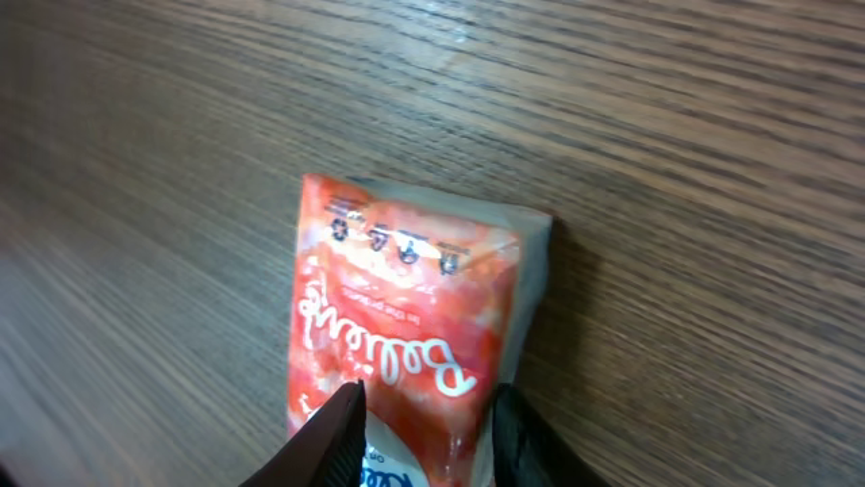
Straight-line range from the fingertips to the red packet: 0.033 metres.
